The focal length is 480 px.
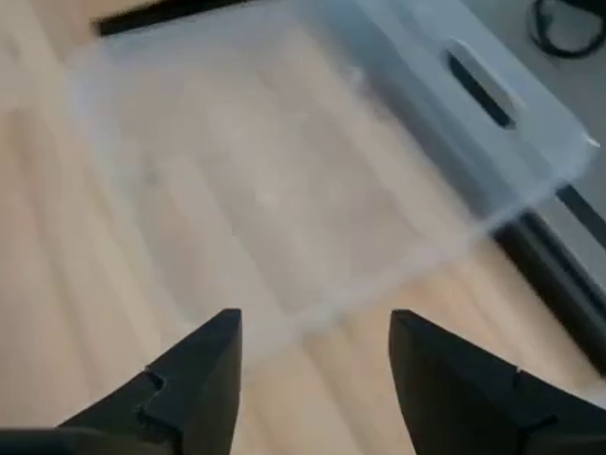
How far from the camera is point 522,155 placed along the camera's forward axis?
0.243m

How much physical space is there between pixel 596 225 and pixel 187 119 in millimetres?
1427

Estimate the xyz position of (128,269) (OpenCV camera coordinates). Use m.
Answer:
(-0.088, 0.021, 0.236)

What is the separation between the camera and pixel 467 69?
255mm

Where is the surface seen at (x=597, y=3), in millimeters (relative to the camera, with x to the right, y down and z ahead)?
(1036, -786, 1764)

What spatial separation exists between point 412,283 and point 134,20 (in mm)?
240

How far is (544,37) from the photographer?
1.765 metres

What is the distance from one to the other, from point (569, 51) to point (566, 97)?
0.218 meters

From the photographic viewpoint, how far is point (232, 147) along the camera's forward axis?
28.4cm

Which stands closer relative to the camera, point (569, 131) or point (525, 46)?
point (569, 131)

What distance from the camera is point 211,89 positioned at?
0.998 feet

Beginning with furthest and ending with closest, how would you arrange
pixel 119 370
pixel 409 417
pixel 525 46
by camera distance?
pixel 525 46
pixel 119 370
pixel 409 417

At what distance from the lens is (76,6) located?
0.323m

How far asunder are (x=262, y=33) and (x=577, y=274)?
24.8cm

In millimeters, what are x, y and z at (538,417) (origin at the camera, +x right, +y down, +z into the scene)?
(30, 24, 61)

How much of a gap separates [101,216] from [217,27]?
0.367ft

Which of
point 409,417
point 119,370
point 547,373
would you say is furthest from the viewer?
point 547,373

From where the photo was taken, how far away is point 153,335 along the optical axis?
8.72 inches

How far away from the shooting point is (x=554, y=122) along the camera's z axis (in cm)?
22.3

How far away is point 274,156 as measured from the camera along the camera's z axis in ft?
0.937

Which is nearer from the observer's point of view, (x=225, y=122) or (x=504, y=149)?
(x=504, y=149)

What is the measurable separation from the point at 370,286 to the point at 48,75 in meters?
0.232

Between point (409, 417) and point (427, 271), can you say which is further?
point (427, 271)
